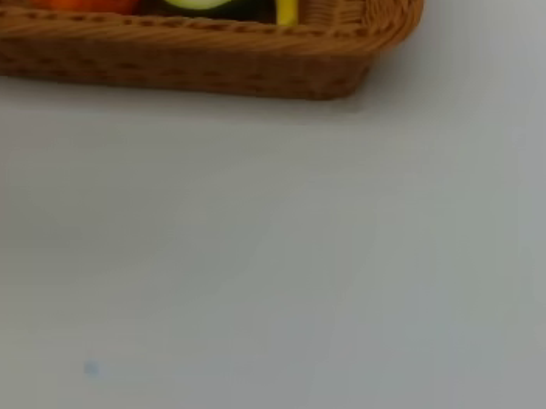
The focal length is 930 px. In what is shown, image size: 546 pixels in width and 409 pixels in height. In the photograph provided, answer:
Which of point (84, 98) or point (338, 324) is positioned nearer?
point (338, 324)

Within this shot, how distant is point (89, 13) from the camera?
0.51 meters

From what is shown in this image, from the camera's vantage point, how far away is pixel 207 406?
0.42m

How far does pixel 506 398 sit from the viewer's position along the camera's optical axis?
0.42 m

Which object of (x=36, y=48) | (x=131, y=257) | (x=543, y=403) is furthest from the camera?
(x=36, y=48)

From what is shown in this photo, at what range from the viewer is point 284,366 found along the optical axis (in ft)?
1.43

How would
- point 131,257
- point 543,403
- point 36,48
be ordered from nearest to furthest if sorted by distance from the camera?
point 543,403, point 131,257, point 36,48

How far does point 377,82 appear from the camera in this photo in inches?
22.60

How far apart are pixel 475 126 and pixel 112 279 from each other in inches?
8.97

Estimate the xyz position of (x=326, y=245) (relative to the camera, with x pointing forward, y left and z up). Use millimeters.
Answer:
(485, -28, -21)

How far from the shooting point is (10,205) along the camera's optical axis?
0.51 meters

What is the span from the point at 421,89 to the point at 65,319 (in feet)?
0.84

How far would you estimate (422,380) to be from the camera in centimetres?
42.8

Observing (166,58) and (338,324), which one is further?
(166,58)

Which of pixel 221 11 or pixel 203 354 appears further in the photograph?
pixel 221 11

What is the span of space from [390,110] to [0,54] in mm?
229

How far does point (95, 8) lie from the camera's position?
0.56 m

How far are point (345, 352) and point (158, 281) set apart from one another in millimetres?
102

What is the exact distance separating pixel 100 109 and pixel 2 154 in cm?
6.3

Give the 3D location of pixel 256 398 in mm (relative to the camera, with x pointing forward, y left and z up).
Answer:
(424, 7, -88)

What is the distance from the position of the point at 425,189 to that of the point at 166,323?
16.1 cm

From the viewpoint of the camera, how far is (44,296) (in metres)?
0.47

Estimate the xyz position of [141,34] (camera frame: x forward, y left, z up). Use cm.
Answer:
(49.8, 6.9, 9.0)
